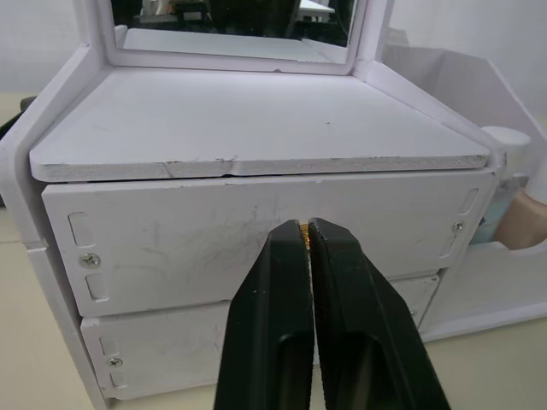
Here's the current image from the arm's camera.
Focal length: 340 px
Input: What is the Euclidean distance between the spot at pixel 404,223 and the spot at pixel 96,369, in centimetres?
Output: 13.2 centimetres
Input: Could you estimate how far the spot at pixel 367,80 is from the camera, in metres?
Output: 0.209 metres
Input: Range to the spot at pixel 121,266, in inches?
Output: 4.2 inches
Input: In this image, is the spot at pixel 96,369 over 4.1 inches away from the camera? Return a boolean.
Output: true
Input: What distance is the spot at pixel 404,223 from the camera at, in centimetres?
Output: 12.6 centimetres
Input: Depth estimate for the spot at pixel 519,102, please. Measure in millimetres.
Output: 227 millimetres
